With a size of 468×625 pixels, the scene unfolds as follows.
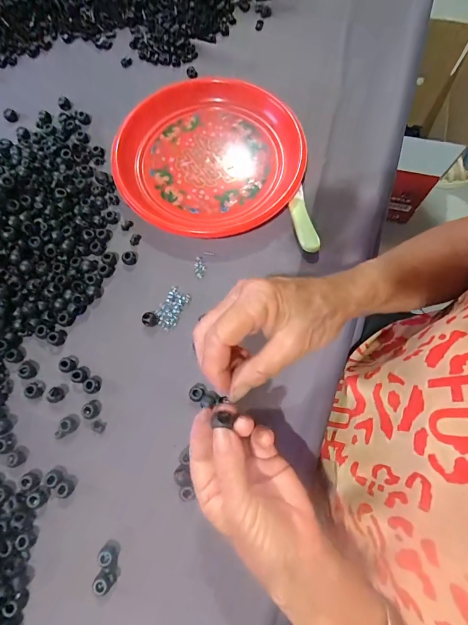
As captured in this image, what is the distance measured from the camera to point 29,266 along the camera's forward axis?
0.371 meters

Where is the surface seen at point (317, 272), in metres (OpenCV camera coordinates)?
(0.096, -0.046, 0.400)

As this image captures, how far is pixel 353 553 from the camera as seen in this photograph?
0.275 m

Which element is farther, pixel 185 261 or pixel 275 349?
pixel 185 261

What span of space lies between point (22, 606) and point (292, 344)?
32.1 cm

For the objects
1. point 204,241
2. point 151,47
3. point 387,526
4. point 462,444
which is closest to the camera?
point 462,444

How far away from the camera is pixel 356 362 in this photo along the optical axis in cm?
37.6

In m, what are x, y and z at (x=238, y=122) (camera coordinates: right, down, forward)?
(0.006, -0.250, 0.459)

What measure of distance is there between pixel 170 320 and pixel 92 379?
0.098 metres

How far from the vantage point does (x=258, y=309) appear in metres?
0.223

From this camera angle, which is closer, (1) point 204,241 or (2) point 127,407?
(2) point 127,407

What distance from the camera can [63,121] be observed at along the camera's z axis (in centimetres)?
45.2

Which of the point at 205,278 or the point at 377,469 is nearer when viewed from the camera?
the point at 377,469

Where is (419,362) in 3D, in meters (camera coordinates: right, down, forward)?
(0.134, 0.036, 0.251)

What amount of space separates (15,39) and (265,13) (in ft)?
1.201

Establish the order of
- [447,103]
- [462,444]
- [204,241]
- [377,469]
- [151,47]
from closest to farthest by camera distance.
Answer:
[462,444] < [377,469] < [204,241] < [151,47] < [447,103]

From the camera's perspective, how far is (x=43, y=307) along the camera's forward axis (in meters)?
0.373

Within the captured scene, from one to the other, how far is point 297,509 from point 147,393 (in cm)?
19.1

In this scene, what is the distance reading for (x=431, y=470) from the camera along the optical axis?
22.1cm

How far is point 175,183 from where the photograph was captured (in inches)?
17.01

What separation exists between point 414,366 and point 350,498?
0.127 metres

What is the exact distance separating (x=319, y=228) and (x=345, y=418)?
0.699ft

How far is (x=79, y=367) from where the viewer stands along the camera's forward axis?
1.181ft
